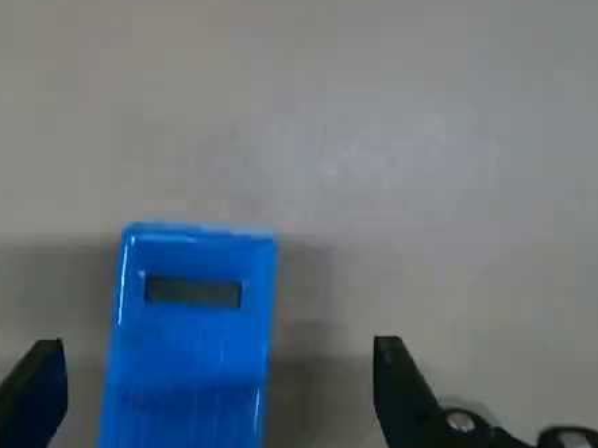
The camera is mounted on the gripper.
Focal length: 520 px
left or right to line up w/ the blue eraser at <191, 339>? Confirmed: left.
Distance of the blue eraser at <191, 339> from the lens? 15.9 cm or so.
